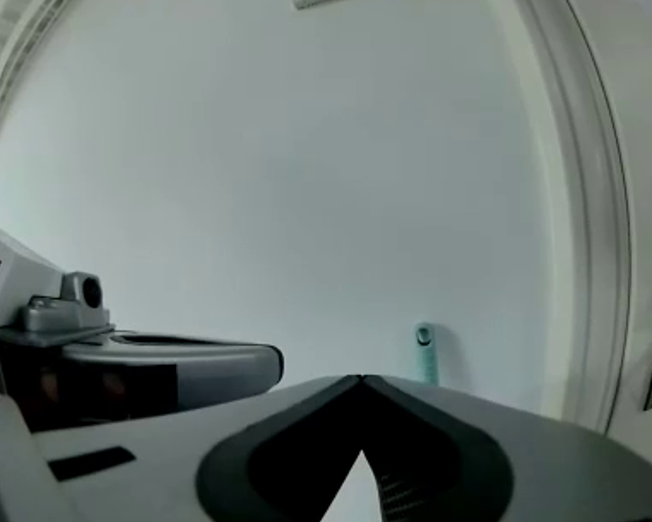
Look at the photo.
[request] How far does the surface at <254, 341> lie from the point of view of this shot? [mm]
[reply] 353 mm
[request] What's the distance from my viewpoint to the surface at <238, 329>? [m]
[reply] 0.359 m
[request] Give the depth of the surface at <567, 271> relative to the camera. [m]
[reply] 0.200 m
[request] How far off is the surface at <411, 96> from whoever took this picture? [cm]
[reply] 24.6 cm
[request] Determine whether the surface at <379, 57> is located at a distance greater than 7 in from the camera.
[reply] yes
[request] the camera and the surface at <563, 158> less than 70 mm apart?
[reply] no
